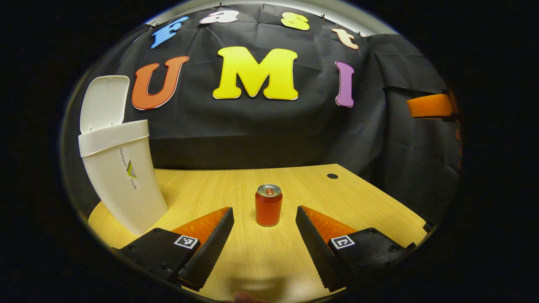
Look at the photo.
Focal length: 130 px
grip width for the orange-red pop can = 0.055 meters.
